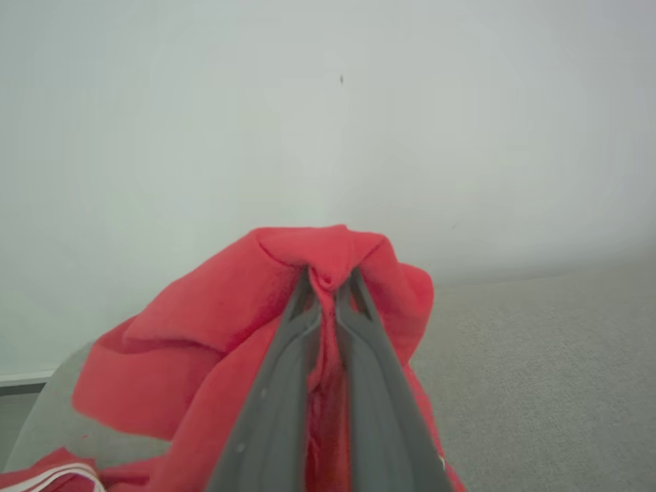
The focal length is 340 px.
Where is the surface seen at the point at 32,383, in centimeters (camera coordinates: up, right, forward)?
(-27.6, -58.9, 64.1)

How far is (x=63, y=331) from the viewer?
1.832 ft

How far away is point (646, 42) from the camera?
396 millimetres

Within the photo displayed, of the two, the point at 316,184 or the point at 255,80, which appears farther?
the point at 316,184

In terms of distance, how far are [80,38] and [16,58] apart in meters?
0.071

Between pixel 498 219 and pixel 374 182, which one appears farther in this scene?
pixel 498 219

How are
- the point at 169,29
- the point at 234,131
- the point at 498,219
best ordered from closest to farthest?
the point at 169,29
the point at 234,131
the point at 498,219

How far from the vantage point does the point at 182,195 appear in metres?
0.434

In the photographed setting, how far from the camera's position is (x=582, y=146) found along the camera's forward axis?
477 mm

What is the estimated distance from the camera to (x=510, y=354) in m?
0.366

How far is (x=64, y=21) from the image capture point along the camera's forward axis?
301mm

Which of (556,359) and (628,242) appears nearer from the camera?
(556,359)

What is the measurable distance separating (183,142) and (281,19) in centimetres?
17.7

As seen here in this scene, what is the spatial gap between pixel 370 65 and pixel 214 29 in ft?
0.556

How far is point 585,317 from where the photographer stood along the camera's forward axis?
410mm

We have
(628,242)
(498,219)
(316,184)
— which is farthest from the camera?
(628,242)

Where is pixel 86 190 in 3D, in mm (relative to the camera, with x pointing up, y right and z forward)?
(70, -306, 411)

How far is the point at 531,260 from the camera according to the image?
612 mm

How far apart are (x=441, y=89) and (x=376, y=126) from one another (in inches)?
3.44

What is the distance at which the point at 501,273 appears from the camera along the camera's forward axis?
62.1 centimetres

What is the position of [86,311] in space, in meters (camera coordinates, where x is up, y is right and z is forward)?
(-0.109, -0.397, 0.538)

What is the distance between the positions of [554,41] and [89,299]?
74.1 cm

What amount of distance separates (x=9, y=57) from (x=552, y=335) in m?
0.656
